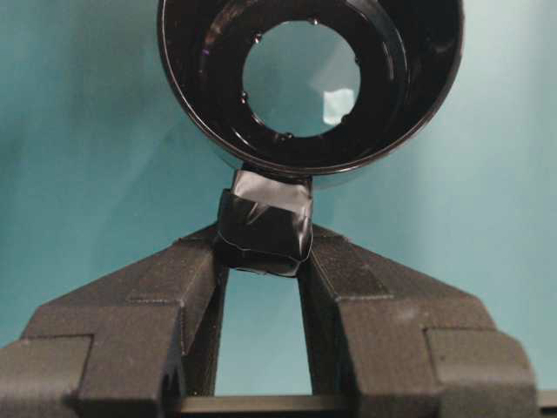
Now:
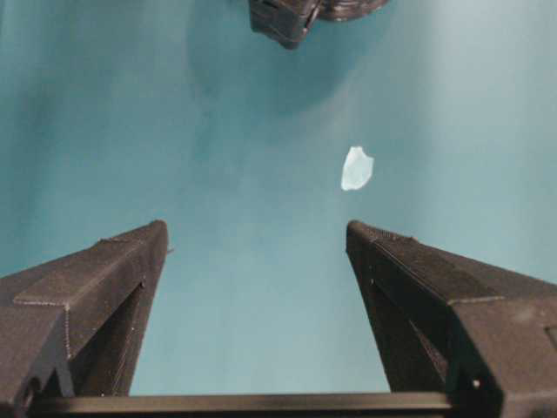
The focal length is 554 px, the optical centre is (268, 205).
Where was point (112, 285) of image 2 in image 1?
on the gripper
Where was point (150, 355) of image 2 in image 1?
out of view
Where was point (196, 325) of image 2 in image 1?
out of view
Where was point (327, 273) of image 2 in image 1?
out of view
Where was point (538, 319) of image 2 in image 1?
on the gripper
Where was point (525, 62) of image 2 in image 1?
[528, 229]
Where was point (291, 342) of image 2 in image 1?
out of view
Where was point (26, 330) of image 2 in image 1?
on the gripper
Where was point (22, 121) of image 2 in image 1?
out of view
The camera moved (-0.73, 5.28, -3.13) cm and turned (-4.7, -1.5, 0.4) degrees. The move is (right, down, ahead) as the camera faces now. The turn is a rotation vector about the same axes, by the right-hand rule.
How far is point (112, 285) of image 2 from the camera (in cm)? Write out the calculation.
Match in image 1: it moves with the camera, so can't triangulate
Depth by eye: about 11.7 cm
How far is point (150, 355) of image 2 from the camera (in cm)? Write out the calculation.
Match in image 1: out of view, so can't triangulate
Depth by eye: about 23.0 cm
